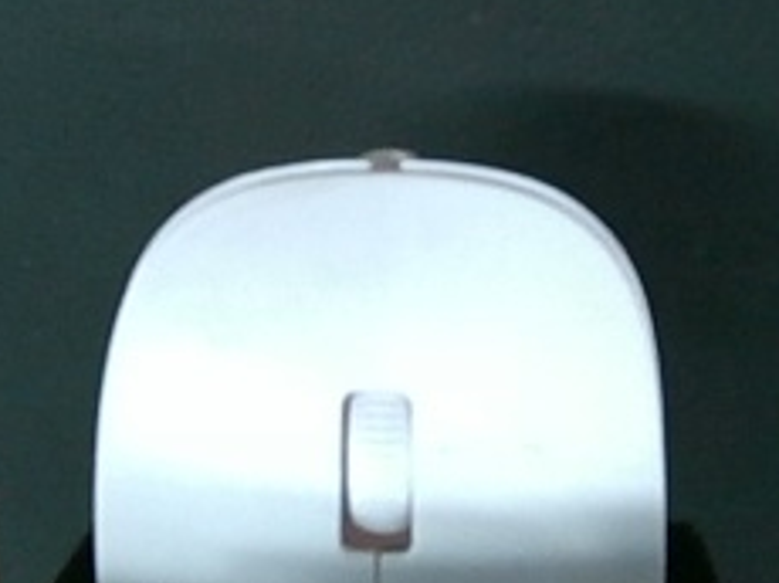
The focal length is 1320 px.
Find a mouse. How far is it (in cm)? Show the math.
Position in the image: (384, 442)
Edges: (96, 540), (662, 540)
Span in pixels = 662 - 96 = 566 px
True span ≈ 5.9 cm
Distance from the camera = focal length · true span / span in pixels = 1320 · 5.9 / 566 = 13.8 cm
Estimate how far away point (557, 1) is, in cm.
17.4
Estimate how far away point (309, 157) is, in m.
0.186
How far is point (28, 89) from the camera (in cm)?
18.9
